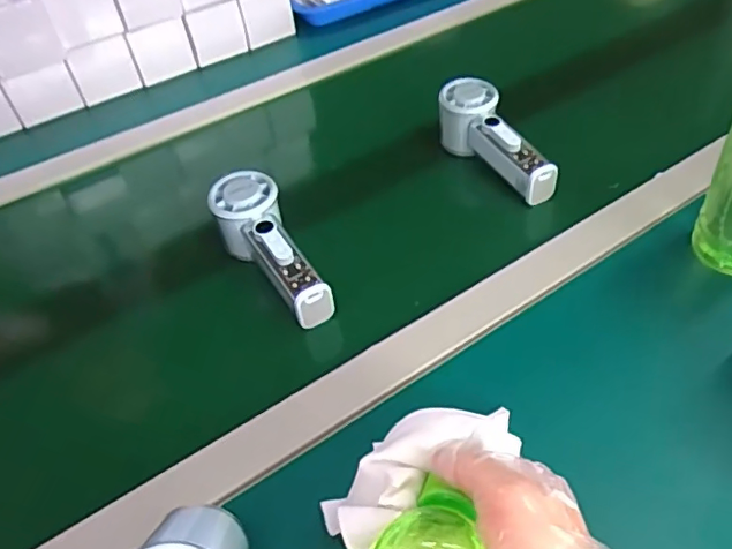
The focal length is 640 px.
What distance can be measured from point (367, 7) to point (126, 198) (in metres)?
0.42

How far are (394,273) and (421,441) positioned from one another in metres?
0.24

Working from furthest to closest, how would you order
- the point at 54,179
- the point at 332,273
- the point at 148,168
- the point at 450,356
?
the point at 148,168
the point at 54,179
the point at 332,273
the point at 450,356

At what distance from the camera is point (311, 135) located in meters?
0.97

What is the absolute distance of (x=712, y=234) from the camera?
0.47m

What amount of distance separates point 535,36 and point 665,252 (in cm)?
77.8

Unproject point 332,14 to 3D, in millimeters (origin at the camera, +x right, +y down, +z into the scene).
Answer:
(-45, -357, 888)

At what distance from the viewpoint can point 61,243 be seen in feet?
2.57

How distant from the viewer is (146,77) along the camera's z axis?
78.8cm

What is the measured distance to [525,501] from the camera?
28.4 cm

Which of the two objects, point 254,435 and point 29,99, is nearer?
point 254,435

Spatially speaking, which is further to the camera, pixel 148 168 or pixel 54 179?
pixel 148 168

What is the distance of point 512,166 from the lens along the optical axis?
0.57 meters

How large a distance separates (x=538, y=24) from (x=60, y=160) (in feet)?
2.80

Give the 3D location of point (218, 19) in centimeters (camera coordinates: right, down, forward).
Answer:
(-18.0, -31.3, 80.3)

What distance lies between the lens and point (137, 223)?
872 millimetres

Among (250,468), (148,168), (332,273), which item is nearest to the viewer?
(250,468)

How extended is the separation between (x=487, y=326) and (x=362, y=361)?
0.10 meters

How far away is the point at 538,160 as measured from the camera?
1.877 feet

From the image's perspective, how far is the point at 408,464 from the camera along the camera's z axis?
0.35 meters

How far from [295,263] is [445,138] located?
0.772 ft

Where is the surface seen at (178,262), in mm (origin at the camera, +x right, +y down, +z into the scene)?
(-268, -17, 942)

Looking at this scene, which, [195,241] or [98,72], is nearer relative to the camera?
[98,72]
